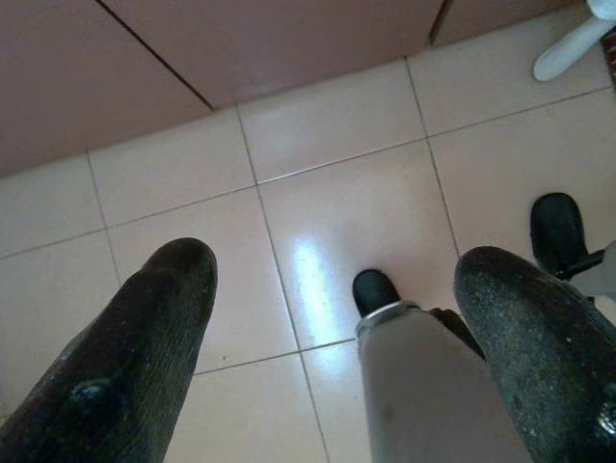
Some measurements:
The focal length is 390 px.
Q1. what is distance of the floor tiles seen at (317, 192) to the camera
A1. Close to 66.7 centimeters.

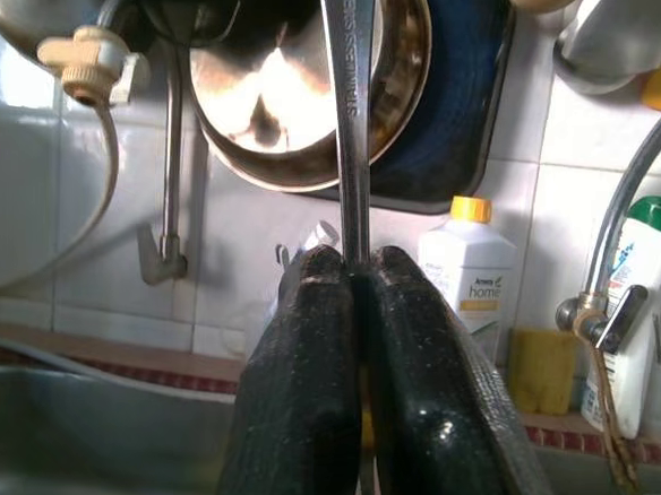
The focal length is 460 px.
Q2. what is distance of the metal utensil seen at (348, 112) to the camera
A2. Close to 8.7 centimeters.

